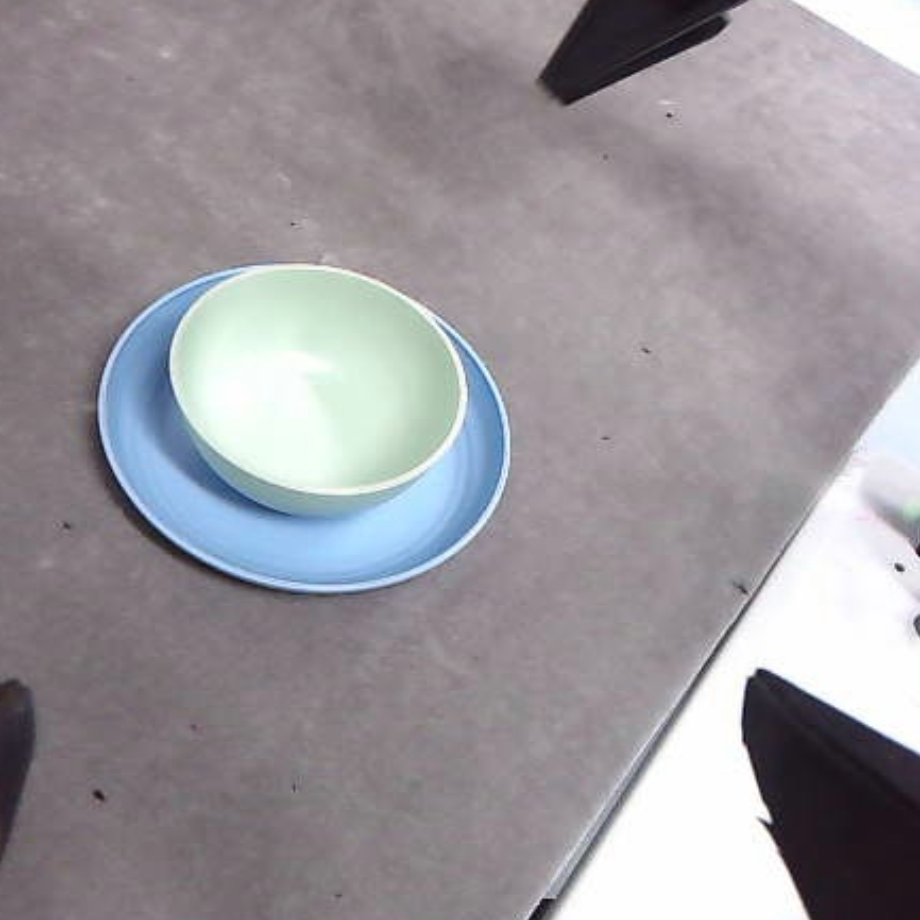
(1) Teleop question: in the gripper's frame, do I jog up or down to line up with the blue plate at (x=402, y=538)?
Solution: Shift down.
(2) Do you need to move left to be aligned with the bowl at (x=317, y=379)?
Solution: Yes.
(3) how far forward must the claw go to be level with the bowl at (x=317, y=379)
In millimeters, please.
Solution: The bowl at (x=317, y=379): 385mm.
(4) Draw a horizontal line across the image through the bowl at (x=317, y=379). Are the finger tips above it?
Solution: No.
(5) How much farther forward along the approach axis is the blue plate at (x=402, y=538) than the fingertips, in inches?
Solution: Roughly 12.3in.
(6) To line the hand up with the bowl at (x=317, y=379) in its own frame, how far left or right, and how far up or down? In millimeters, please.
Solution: Go 40mm to the left and 61mm down.
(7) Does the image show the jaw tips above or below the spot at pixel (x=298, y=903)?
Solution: The jaw tips appear above the spot at pixel (x=298, y=903) in the image.
